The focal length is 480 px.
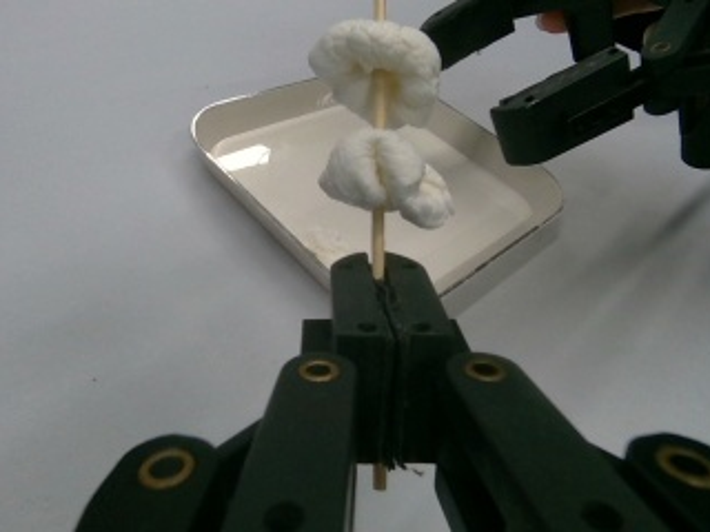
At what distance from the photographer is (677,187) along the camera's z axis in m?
0.32

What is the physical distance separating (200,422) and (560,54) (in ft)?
1.46

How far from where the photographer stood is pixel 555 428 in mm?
58

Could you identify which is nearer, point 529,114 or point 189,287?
point 529,114

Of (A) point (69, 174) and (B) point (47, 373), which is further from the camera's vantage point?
(A) point (69, 174)

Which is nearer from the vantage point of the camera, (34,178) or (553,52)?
(34,178)

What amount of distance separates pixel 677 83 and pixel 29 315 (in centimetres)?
22.1

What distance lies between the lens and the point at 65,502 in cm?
12.6

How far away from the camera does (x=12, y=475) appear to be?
127 mm

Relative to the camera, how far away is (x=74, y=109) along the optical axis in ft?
0.79

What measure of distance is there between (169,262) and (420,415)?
14.3 centimetres

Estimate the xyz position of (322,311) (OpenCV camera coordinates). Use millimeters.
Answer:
(-13, 18, 190)

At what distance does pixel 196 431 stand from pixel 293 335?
4.9cm

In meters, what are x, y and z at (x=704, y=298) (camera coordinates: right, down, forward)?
(0.172, 0.016, 0.248)

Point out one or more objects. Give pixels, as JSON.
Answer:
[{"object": "thin wooden skewer", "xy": [376, 227]}]

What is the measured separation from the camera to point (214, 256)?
0.20m

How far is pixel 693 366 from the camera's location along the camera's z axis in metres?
0.21

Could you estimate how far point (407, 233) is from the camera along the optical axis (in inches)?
9.06
